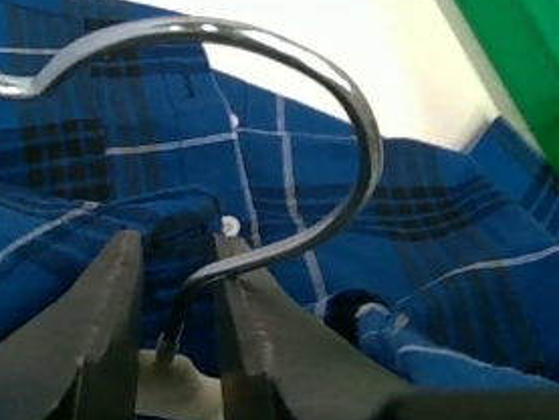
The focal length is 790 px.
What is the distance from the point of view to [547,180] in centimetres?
51.0

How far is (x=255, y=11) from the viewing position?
485 millimetres

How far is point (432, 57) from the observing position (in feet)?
1.731

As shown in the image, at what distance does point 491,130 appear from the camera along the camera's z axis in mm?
510

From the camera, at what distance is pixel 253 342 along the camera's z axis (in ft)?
0.309

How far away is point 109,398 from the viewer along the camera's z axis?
0.093 metres

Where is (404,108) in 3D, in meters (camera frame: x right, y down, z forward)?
(0.077, -0.065, 0.503)

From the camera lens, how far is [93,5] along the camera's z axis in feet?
1.244

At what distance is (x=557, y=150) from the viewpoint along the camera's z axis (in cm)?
52.2

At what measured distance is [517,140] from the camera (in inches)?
20.19
